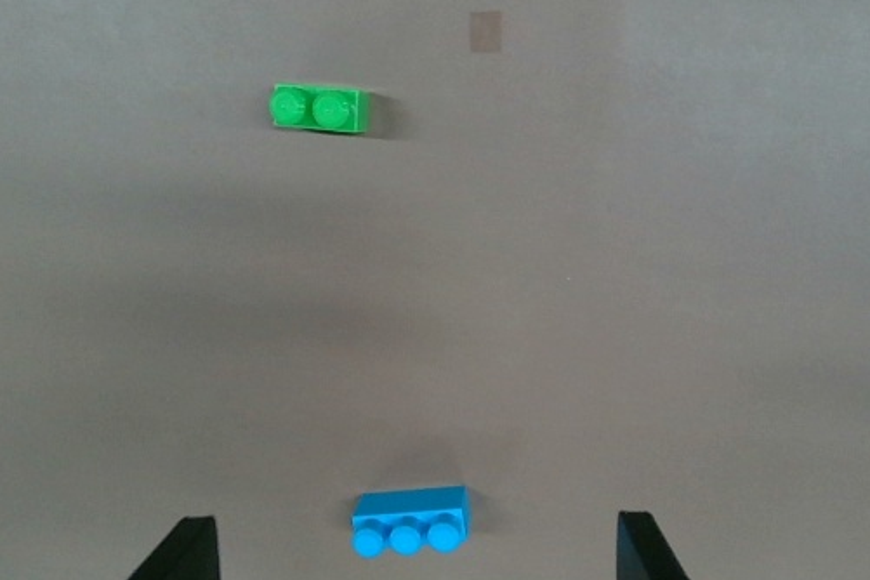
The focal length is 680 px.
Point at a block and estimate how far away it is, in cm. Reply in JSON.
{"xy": [407, 520], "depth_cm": 56.0}
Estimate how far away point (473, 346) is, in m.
0.561
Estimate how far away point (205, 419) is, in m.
0.596
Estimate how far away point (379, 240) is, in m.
0.548
